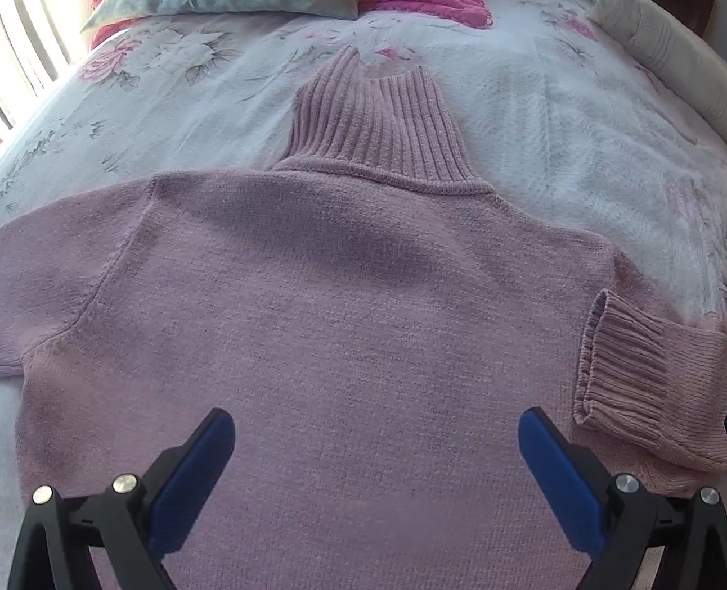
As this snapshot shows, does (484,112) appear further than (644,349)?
Yes

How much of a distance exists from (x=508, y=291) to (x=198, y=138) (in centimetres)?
28.8

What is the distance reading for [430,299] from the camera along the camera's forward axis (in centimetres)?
19.9

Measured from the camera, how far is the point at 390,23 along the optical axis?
1.000ft

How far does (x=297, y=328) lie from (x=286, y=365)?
2.3 cm

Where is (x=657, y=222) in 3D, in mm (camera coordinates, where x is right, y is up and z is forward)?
(281, 76, 237)

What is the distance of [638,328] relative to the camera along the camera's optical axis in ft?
0.578

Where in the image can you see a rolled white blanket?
[701, 77]

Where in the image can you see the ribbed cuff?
(620, 364)

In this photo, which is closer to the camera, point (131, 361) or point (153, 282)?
point (131, 361)

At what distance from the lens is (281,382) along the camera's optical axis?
0.182 m

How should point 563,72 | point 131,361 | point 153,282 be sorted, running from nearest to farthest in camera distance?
point 131,361 → point 153,282 → point 563,72

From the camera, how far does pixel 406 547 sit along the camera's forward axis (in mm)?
143

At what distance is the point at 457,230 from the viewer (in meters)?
0.217

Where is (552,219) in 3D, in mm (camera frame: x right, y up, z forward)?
(141, 59, 227)

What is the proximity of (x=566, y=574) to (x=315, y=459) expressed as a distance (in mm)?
170

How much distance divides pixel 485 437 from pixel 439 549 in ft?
0.223

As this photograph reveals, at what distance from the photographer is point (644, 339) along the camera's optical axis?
0.173m

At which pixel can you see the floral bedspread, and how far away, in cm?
(571, 116), 26.7 cm

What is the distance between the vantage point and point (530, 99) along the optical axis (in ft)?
0.881

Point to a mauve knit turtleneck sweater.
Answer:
[318,308]
